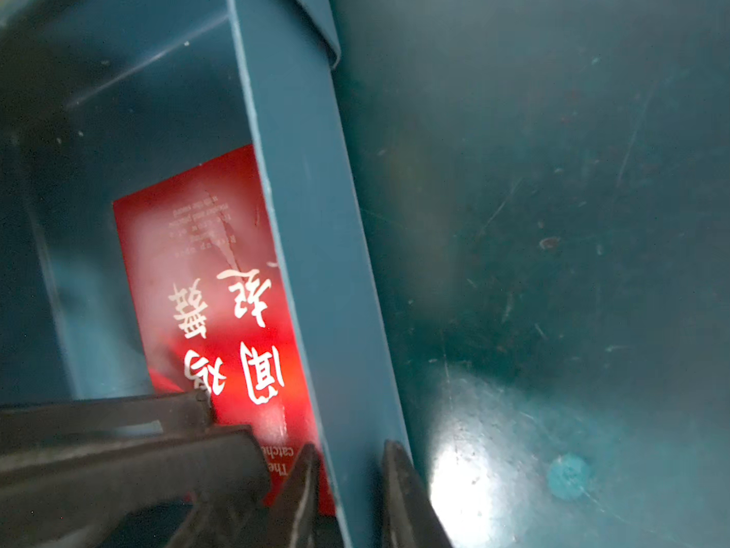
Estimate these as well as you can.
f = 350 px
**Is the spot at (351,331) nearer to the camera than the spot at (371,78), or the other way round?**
spot at (351,331)

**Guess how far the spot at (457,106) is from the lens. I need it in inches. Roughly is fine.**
5

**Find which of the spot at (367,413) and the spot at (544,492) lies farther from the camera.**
spot at (544,492)

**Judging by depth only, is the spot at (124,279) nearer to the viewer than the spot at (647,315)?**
No

